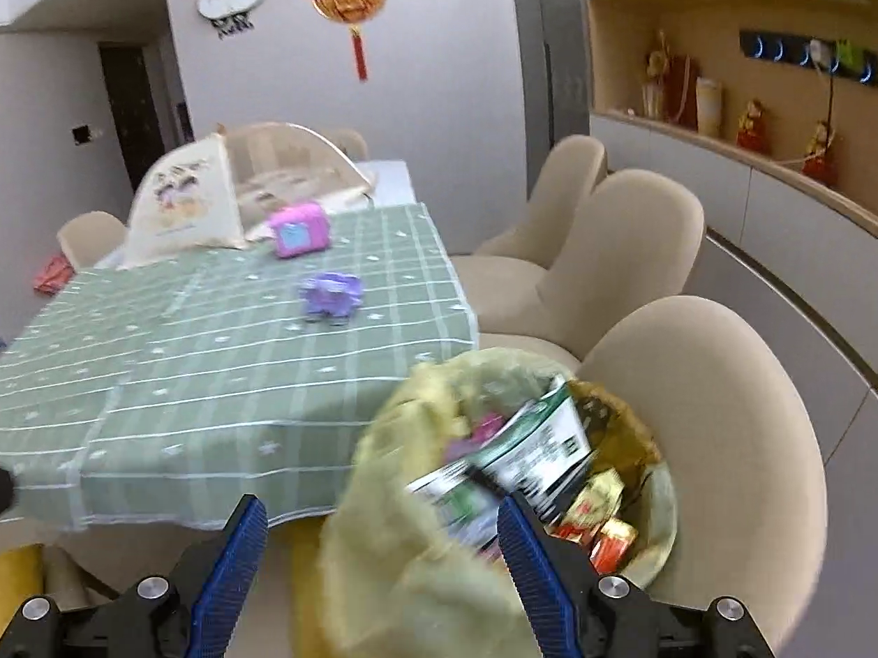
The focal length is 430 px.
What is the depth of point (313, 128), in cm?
196.4
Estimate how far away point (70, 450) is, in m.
0.39
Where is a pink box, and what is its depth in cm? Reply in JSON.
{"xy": [301, 229], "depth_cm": 67.4}
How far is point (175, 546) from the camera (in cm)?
113.7
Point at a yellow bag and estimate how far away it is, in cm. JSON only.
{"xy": [417, 594], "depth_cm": 21.2}
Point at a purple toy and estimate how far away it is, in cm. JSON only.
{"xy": [331, 296], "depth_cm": 49.8}
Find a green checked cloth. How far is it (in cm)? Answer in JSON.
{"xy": [186, 371], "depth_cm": 48.1}
